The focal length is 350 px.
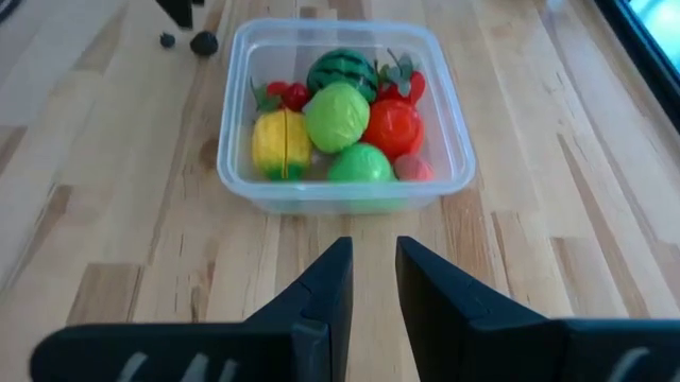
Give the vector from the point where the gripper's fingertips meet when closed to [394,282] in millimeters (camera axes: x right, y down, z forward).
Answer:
(28, 48, 152)

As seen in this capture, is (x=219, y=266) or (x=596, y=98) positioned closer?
(x=219, y=266)

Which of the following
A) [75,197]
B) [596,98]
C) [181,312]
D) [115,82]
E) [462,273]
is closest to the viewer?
[462,273]

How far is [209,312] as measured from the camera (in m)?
0.237

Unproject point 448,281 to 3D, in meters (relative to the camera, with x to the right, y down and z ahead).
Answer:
(0.023, 0.019, 0.074)

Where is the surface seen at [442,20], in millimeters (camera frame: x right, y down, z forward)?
(127, -222, 440)

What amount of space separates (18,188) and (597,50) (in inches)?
24.89

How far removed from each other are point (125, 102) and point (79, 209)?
11.3 centimetres

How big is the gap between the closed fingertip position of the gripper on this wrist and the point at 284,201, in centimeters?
14.7

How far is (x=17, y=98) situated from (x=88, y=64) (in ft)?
0.218

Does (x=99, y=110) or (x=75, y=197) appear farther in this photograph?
(x=99, y=110)

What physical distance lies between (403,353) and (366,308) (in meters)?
0.039

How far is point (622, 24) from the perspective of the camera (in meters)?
0.460

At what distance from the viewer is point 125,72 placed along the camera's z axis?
1.114ft

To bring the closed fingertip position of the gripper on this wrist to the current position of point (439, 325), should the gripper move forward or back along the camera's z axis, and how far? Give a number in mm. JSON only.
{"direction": "back", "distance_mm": 40}

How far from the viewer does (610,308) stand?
267 mm

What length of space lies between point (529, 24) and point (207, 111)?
0.423 meters

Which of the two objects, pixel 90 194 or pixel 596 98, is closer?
pixel 90 194

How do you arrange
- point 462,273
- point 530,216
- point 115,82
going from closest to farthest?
point 462,273 → point 530,216 → point 115,82

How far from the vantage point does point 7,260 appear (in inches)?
9.48

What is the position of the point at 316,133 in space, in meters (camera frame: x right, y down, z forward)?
(-0.020, -0.045, 0.254)

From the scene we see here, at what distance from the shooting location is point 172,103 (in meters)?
0.326

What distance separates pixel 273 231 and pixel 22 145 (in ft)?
0.740

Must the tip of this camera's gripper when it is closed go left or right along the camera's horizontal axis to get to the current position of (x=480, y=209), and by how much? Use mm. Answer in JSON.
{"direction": "right", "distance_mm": 109}

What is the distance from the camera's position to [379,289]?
0.844ft

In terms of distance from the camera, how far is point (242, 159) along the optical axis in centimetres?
25.3

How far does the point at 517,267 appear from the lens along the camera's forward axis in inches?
10.88
